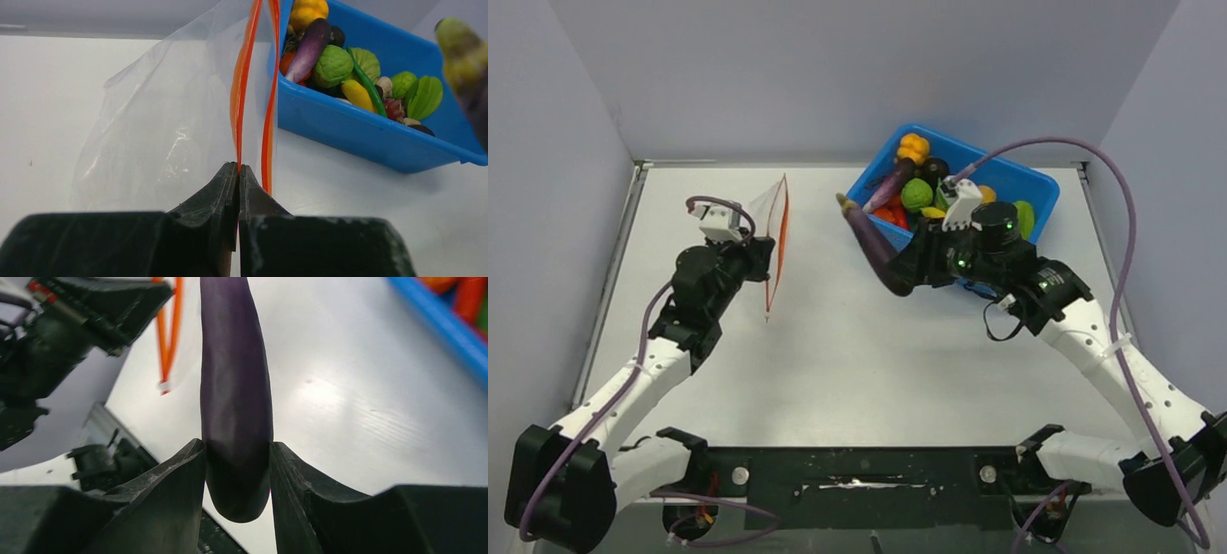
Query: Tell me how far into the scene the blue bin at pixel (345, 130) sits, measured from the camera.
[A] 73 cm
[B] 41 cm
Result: [B]
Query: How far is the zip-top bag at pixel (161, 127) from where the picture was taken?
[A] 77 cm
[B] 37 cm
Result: [B]
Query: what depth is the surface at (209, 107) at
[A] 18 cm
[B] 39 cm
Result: [B]
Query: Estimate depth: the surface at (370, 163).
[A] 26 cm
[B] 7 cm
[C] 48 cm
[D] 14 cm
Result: [C]
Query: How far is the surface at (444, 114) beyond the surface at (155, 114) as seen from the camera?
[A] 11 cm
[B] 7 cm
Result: [A]
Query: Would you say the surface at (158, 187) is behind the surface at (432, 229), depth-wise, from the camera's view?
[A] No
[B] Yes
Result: [A]
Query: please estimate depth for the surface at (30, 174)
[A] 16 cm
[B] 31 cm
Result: [B]
